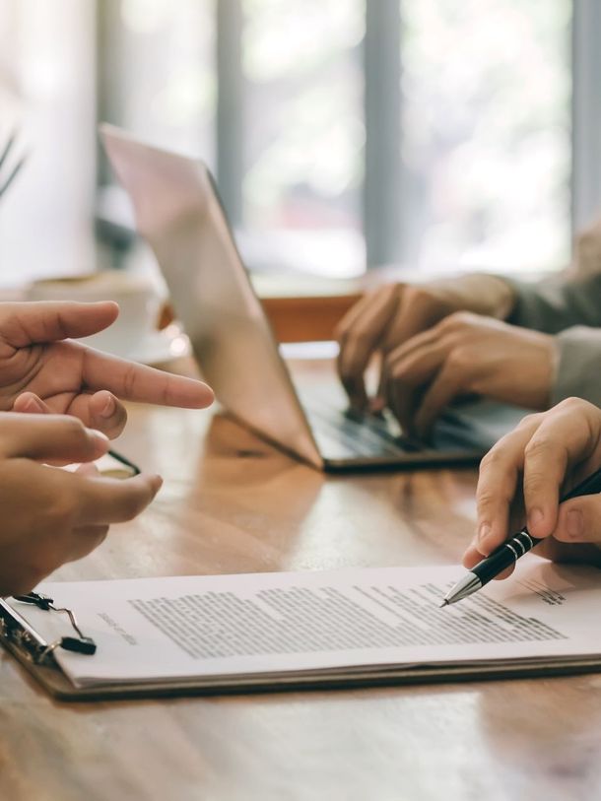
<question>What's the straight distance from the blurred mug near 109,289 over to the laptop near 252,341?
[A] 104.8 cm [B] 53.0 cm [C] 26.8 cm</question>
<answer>C</answer>
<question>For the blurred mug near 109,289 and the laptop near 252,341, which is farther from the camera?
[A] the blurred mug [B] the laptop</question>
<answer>A</answer>
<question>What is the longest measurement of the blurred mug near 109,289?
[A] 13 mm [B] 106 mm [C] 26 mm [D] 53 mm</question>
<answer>B</answer>
